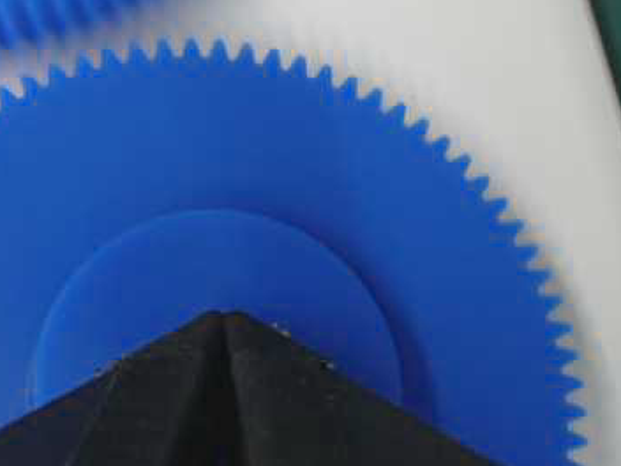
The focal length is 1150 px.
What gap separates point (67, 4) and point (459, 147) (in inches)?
2.95

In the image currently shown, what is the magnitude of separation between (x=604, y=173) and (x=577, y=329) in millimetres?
29

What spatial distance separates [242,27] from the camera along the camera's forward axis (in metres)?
0.21

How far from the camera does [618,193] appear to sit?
0.21 m

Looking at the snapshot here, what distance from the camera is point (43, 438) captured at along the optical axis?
0.10 metres

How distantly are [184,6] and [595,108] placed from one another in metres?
0.08

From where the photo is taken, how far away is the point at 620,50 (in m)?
0.21

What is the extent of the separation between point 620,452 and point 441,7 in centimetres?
8.7

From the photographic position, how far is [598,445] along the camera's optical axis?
0.658ft

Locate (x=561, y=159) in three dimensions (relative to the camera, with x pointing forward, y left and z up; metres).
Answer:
(0.214, -0.045, 0.013)

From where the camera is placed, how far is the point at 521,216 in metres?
0.21

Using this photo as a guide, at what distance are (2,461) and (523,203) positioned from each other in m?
0.14

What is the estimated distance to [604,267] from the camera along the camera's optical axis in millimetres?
209

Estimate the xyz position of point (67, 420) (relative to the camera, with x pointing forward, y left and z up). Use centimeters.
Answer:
(10.2, 2.2, -1.7)

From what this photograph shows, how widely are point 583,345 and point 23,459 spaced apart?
13.5 centimetres

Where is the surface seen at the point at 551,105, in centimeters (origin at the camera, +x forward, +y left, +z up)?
(21.6, -4.4, 2.3)

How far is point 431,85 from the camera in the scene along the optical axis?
0.21 metres

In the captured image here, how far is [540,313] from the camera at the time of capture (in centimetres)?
18.0
